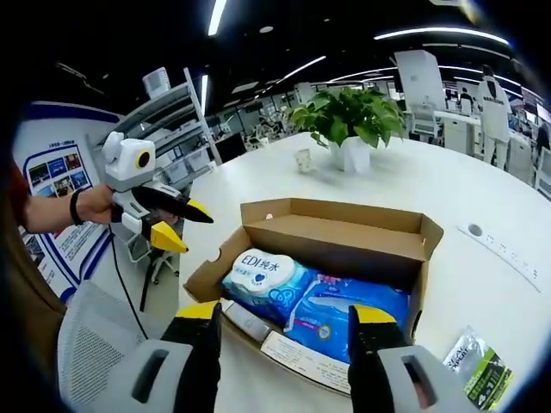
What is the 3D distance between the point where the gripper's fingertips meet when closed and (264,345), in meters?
0.085

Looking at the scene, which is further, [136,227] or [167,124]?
[167,124]

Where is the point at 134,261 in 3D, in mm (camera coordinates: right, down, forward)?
(-1449, 388, 1286)

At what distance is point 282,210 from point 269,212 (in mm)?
43

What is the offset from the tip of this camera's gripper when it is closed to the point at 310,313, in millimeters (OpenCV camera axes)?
(18, 49, 59)

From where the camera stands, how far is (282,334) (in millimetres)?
210

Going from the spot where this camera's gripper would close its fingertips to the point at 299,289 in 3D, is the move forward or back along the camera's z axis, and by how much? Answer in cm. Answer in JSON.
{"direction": "forward", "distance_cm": 9.6}

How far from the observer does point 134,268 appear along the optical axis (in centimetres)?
150.1

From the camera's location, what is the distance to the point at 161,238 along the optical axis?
0.543 feet

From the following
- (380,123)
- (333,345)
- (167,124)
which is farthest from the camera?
(167,124)

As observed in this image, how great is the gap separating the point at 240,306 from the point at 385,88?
6.481m

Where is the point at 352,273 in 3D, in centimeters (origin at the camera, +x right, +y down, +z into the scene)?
(9.0, 6.8, 22.3)

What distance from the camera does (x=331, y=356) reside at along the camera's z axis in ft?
0.469

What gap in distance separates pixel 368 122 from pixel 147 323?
28.79 inches

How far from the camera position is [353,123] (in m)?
0.455

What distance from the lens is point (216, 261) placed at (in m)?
0.278

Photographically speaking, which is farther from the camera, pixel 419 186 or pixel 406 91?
pixel 406 91

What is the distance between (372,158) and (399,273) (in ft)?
1.995

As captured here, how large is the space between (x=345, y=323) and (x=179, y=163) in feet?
7.581

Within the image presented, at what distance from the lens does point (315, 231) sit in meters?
0.279

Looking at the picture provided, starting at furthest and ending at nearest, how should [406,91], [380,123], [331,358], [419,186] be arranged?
[406,91] → [380,123] → [419,186] → [331,358]

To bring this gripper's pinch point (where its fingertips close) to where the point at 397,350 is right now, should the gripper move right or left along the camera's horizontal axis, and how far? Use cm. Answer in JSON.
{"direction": "right", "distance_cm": 3.2}

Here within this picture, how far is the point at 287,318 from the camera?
0.664 ft

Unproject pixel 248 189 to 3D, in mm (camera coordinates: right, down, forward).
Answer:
(-147, -130, 718)

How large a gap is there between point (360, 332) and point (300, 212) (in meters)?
0.357

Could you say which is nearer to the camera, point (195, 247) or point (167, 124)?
point (195, 247)

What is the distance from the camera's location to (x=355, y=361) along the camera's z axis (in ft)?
0.200
